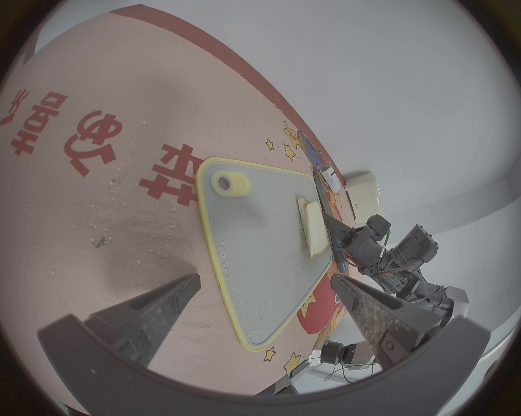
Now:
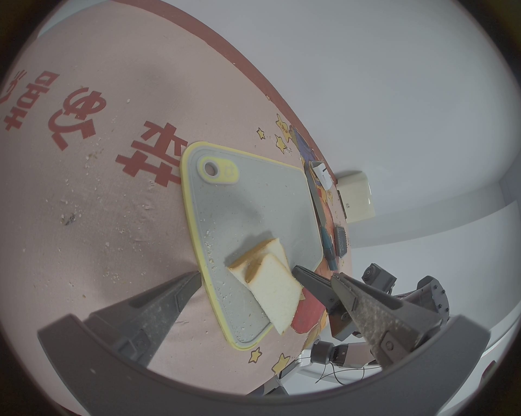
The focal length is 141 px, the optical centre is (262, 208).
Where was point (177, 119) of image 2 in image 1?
[192, 138]
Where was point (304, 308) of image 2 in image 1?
[314, 309]
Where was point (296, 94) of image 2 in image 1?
[302, 99]
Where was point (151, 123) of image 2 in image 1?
[168, 146]
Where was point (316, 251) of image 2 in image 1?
[325, 255]
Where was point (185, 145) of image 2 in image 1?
[200, 163]
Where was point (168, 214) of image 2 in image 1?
[192, 231]
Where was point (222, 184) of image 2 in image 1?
[235, 197]
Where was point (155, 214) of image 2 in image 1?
[180, 233]
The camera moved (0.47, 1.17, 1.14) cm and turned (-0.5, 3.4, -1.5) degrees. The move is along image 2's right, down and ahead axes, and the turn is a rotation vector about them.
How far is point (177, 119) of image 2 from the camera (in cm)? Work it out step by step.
In image 1: (192, 138)
Lens distortion: too large to triangulate
Depth by eye ≈ 10.1 cm
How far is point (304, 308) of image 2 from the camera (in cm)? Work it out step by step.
In image 1: (314, 309)
Lens distortion: too large to triangulate
Depth by eye ≈ 20.2 cm
